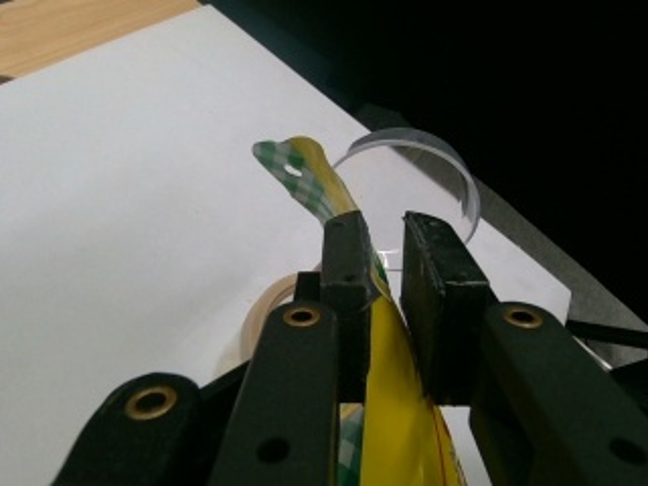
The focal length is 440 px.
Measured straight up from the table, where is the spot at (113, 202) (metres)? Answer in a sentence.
Its height is 0.000 m.

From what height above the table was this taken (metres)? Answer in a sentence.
The camera is at 0.294 m.

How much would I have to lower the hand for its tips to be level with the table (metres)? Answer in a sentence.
I'd estimate 0.210 m.

